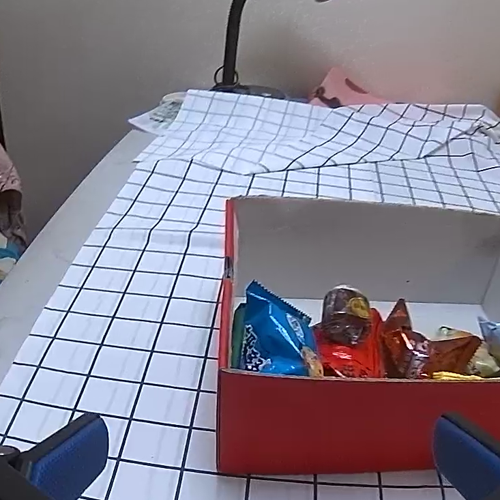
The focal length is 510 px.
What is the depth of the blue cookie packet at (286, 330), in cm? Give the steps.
Physical span ≈ 4.7 cm
Edges: (242, 325), (313, 333)
Span in pixels = √((313 - 242)² + (333 - 325)²) = 71 px
Distance = focal length × physical span / span in pixels = 510 × 4.7 / 71 = 33.8 cm
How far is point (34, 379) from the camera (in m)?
0.392
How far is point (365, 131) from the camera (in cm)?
89.6
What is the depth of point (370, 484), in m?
0.344
